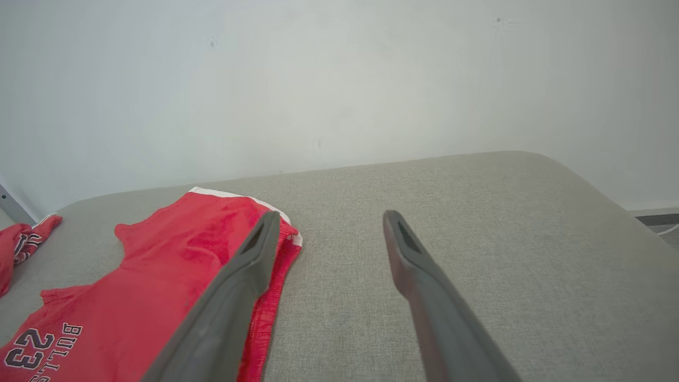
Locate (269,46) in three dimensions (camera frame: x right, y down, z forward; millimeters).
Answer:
(-139, -291, 523)

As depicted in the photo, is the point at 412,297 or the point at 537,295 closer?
the point at 412,297

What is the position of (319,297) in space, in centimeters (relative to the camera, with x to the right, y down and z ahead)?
(-1.7, 10.2, 24.5)

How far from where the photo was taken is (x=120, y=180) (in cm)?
74.4

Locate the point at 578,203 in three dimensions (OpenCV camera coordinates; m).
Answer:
(0.300, 0.017, 0.314)

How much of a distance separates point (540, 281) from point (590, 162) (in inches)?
22.16

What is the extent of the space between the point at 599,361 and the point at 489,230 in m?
0.14

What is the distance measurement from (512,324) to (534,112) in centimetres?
51.8

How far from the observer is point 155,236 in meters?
0.34

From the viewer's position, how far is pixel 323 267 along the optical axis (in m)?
0.27

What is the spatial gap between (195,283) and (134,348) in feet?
0.23

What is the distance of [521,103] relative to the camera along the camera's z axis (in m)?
0.53

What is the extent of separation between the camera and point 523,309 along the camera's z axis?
21.0 centimetres

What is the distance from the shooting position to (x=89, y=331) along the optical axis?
0.25 metres

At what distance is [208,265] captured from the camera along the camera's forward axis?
0.28 meters

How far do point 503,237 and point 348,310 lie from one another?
0.18 m

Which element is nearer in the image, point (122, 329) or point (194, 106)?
point (122, 329)

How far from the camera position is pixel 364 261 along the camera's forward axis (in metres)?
0.27

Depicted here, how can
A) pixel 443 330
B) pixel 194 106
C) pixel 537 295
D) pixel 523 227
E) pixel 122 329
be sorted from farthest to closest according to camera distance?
pixel 194 106
pixel 523 227
pixel 122 329
pixel 537 295
pixel 443 330

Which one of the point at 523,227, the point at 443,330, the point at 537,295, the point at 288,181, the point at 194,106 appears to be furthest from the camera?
the point at 194,106

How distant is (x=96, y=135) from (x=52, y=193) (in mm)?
359

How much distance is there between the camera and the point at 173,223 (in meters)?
0.36

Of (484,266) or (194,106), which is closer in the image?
(484,266)
